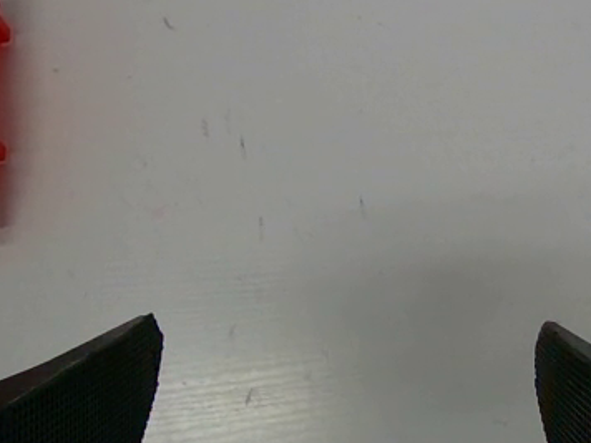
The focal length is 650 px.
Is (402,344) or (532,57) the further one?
(532,57)

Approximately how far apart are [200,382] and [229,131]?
16.2cm

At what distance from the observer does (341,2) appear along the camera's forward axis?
18.49 inches

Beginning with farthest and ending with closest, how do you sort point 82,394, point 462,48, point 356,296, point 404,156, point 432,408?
point 462,48 → point 404,156 → point 356,296 → point 432,408 → point 82,394

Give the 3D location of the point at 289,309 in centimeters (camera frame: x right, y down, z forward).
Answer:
(-0.3, 5.2, 38.7)

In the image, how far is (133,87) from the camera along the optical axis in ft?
1.478

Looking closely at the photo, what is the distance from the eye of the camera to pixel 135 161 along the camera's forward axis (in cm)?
43.0

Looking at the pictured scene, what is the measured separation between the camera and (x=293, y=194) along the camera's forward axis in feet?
1.363

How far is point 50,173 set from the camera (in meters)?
0.429

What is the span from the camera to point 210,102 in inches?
17.47

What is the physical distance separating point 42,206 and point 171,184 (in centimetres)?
8.0

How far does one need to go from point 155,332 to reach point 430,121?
317mm

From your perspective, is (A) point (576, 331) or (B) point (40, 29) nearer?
(A) point (576, 331)

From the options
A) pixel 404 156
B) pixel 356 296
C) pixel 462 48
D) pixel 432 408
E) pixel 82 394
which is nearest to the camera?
pixel 82 394

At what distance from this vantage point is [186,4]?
47.5 centimetres

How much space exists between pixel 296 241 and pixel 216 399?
105 millimetres

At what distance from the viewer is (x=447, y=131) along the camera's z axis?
1.400ft

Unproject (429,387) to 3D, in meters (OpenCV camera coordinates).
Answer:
(0.077, 0.096, 0.365)

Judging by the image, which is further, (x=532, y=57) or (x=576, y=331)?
(x=532, y=57)

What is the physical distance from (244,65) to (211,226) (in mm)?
119

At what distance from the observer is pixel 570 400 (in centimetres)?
11.3

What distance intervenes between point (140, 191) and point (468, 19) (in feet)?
0.843

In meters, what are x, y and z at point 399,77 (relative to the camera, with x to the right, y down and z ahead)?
(0.072, -0.099, 0.445)
